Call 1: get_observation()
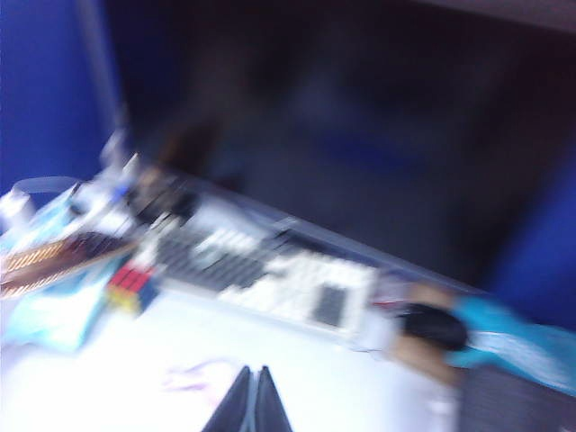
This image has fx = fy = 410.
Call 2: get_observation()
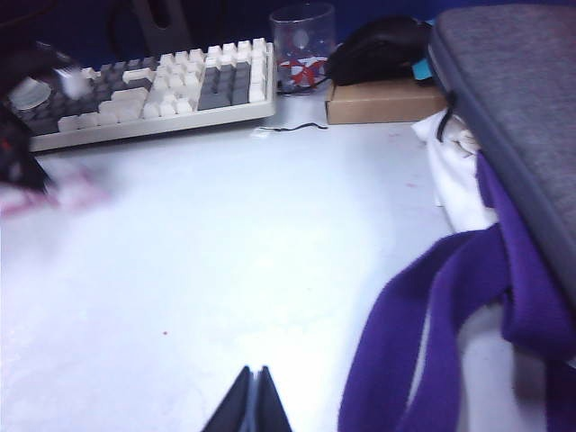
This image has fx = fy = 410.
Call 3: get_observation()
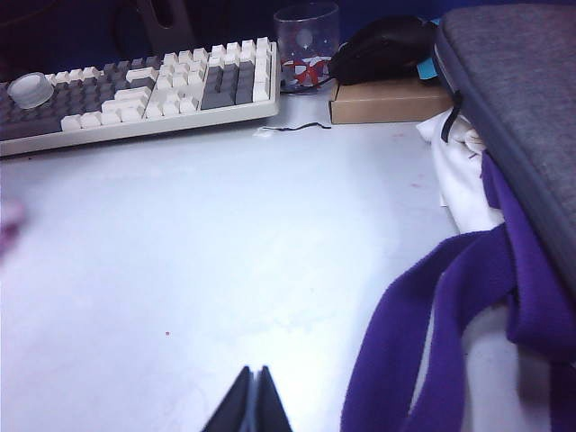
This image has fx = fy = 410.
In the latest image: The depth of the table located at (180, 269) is 12.3 inches.
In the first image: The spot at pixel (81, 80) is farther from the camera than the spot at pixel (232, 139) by 8.1 inches.
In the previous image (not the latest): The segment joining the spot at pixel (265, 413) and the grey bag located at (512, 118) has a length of 9.2 inches.
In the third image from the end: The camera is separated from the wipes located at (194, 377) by 25.5 inches.
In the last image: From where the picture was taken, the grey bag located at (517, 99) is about 10.0 inches away.
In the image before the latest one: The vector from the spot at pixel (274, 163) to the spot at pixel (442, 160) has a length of 6.6 inches.
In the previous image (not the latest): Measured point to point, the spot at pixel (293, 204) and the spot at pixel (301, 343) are 5.5 inches apart.
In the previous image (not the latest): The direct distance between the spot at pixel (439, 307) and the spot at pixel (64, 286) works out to 10.7 inches.
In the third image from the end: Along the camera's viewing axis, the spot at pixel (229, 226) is 35.2 inches out.
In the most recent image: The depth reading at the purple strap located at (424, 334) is 9.4 inches.
